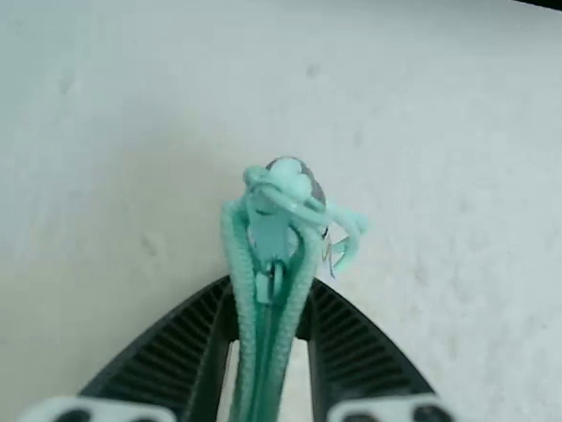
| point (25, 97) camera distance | 0.40 meters |
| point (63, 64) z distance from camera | 0.41 meters |
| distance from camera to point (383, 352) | 0.10 meters |
